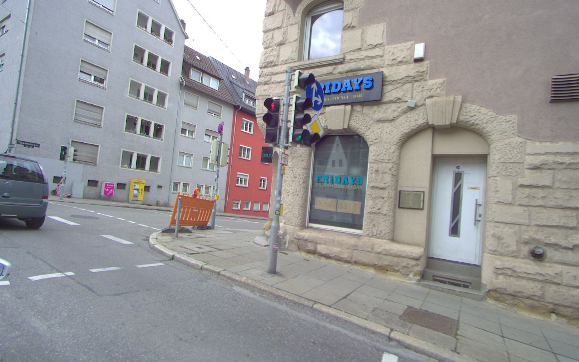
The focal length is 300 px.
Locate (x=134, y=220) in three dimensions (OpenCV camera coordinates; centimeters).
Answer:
(-584, 112, 1112)

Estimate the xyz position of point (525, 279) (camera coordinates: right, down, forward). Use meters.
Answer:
(3.84, 1.42, 4.87)

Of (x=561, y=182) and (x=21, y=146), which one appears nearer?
(x=561, y=182)

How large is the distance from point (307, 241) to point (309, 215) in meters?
0.70

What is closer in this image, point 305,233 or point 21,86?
point 305,233

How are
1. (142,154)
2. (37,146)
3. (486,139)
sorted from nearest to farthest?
(486,139)
(37,146)
(142,154)

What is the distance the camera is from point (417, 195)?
6051mm

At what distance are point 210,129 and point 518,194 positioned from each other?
27990mm

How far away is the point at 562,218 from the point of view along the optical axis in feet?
15.5

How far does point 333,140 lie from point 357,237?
2343 millimetres

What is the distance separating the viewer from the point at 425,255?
5786mm

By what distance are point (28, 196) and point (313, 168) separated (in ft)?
20.1

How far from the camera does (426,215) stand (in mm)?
5952

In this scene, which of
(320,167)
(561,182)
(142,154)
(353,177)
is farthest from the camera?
(142,154)

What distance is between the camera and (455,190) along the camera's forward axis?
20.0 ft

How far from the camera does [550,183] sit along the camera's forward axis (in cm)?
487

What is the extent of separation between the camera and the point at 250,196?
3455cm

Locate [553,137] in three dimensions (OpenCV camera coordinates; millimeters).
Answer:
(4344, -829, 4917)

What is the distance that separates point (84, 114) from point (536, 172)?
24.7 meters

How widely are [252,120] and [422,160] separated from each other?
98.2 feet

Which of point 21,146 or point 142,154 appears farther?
point 142,154

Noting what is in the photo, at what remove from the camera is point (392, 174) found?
20.4 feet

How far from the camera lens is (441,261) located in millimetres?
6072
